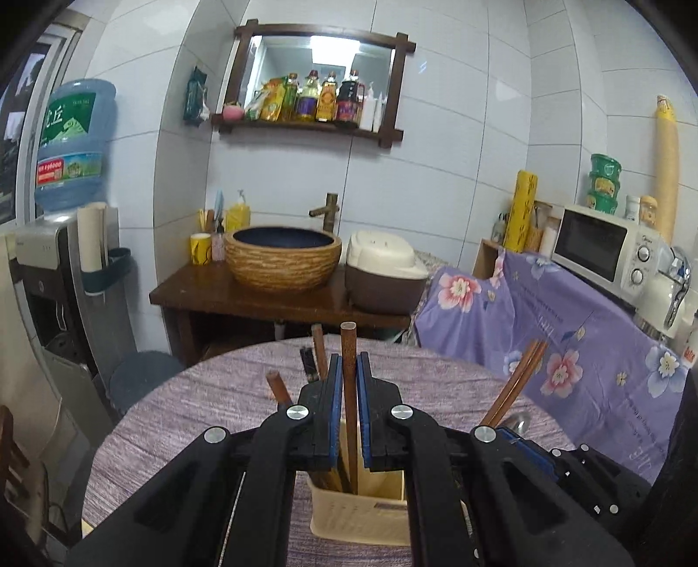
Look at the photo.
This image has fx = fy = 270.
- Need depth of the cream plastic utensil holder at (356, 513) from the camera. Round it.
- approximately 0.15 m
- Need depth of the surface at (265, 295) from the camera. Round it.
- approximately 0.74 m
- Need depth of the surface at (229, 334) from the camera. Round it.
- approximately 0.95 m
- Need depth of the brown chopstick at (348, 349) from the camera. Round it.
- approximately 0.12 m
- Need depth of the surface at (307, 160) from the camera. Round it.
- approximately 0.97 m
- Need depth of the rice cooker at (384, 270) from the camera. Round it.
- approximately 0.66 m
